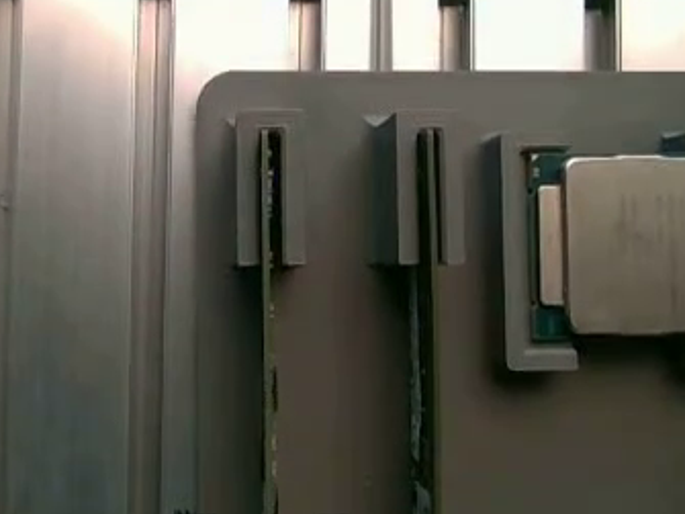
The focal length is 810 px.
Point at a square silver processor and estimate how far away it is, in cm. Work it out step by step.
Location: (641, 213)
Edge pixels: (644, 156), (644, 334)
Size in the image = 334 − 156 = 178 px
Real size ≈ 4.3 cm
Distance from the camera = focal length × real size / size in the image = 810 × 4.3 / 178 = 19.6 cm
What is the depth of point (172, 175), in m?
0.211
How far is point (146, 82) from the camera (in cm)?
21.4
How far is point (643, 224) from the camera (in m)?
0.191
